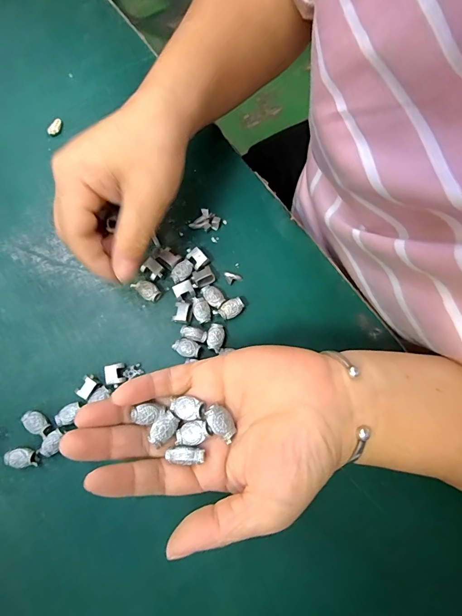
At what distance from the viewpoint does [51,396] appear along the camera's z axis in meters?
0.263

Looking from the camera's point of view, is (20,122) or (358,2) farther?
(20,122)

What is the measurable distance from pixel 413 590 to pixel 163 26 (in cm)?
146.0

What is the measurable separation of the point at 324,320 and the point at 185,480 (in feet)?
0.490

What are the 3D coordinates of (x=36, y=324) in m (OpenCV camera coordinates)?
(-0.147, 0.013, 0.275)

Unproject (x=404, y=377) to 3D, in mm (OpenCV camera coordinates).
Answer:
(92, 37, 193)

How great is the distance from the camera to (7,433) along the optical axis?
0.851 ft

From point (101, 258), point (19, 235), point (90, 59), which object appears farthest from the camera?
point (90, 59)

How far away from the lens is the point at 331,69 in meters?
0.202

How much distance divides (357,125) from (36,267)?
0.820ft

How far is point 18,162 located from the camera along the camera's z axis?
0.309 m

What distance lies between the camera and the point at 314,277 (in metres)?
0.282

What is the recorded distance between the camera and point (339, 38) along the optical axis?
7.50 inches

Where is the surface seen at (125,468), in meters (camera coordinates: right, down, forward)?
(-0.055, 0.085, 0.191)

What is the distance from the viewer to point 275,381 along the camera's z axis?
0.186 meters

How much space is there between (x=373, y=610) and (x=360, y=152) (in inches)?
11.46

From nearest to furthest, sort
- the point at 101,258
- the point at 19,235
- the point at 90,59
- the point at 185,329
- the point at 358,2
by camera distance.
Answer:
the point at 358,2, the point at 101,258, the point at 185,329, the point at 19,235, the point at 90,59

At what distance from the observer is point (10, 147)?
0.311 m

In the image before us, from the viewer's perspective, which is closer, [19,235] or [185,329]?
[185,329]

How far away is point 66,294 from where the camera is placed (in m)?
0.281

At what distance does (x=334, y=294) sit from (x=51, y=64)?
326 mm

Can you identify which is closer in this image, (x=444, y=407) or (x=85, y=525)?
(x=444, y=407)

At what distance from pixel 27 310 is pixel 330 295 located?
0.232 m
